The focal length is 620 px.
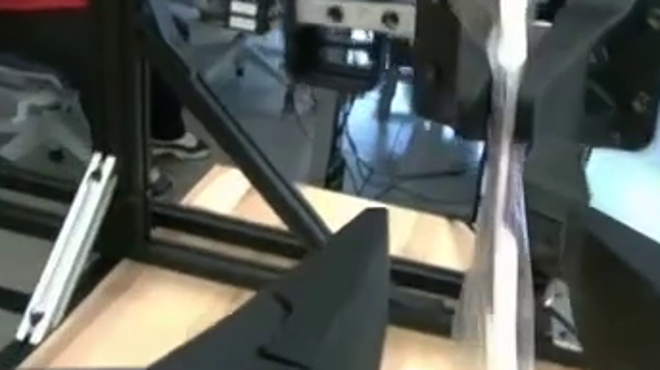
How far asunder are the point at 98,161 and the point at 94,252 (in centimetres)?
9.1

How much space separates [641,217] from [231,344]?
247.5 cm

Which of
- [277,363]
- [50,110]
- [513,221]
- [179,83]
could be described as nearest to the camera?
[277,363]

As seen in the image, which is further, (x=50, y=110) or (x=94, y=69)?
(x=50, y=110)

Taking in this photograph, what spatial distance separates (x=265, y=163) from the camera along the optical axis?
51.9 cm

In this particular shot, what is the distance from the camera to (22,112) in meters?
2.226

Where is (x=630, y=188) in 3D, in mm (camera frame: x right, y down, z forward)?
(1223, 21, 2400)

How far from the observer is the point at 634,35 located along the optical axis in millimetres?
163

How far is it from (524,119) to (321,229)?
43.1cm

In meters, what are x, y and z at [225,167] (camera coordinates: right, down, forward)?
(-0.116, -0.021, 0.739)

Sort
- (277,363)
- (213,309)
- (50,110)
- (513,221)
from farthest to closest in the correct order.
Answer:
1. (50,110)
2. (213,309)
3. (513,221)
4. (277,363)

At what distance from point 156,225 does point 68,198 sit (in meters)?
0.090

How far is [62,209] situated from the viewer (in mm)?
642

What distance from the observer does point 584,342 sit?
0.094 m

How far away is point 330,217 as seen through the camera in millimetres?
678

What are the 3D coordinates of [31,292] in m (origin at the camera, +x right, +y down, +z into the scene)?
(-0.244, 0.087, 0.569)

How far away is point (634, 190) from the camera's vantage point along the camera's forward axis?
238.6cm

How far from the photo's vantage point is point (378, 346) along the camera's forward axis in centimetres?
9.6

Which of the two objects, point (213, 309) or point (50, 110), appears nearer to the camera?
point (213, 309)

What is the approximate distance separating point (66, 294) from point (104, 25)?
8.52 inches

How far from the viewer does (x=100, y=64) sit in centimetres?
51.0

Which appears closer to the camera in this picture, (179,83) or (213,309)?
(179,83)

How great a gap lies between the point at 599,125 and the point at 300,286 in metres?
0.133
